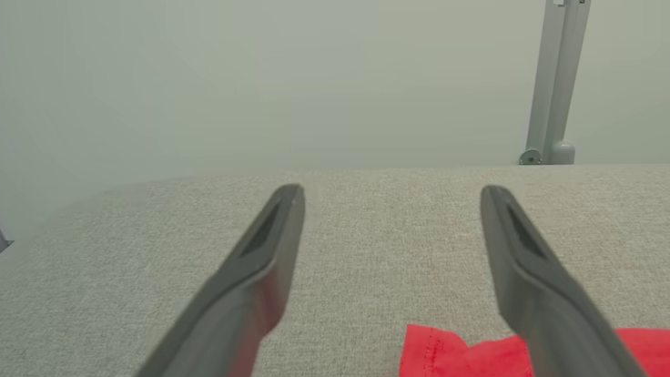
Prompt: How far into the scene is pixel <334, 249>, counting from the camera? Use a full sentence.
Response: Along the camera's viewing axis, pixel <334, 249> is 12.3 inches out.

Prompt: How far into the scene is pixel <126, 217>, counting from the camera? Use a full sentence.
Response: Along the camera's viewing axis, pixel <126, 217> is 15.4 inches out.

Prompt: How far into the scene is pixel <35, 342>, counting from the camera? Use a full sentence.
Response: Along the camera's viewing axis, pixel <35, 342> is 10.8 inches out.

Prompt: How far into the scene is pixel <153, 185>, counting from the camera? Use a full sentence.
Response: Along the camera's viewing axis, pixel <153, 185> is 17.6 inches out.

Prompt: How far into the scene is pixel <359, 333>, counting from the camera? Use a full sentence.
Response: Along the camera's viewing axis, pixel <359, 333> is 9.7 inches out.

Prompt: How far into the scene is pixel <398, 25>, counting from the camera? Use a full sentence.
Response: Along the camera's viewing axis, pixel <398, 25> is 24.8 inches out.

